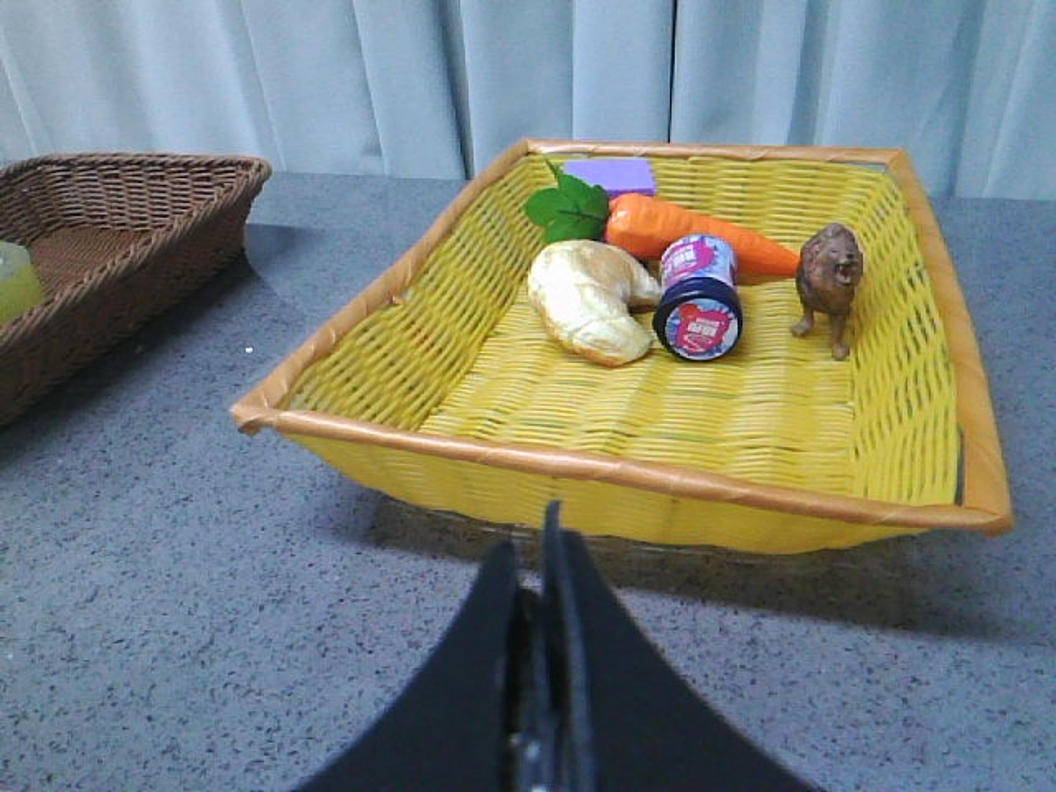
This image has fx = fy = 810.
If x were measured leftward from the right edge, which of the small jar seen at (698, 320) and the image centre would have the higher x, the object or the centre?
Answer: the centre
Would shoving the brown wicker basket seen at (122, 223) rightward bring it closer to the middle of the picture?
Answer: yes
